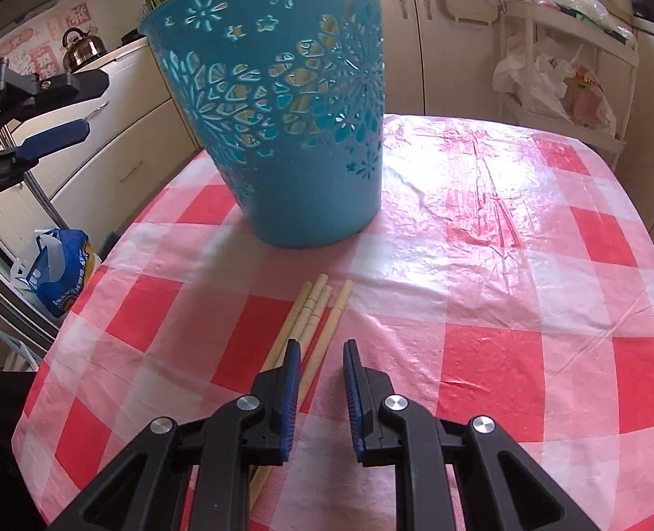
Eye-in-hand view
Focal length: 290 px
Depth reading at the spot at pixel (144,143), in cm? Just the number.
101.1
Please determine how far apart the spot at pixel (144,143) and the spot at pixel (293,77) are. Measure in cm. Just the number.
131.8
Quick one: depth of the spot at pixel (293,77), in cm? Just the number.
9.4
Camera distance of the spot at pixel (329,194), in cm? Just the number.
15.0
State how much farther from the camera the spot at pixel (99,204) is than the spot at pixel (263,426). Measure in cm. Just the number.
79.7
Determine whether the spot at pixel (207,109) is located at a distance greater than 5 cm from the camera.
Yes
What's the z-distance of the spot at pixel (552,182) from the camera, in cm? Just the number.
18.1
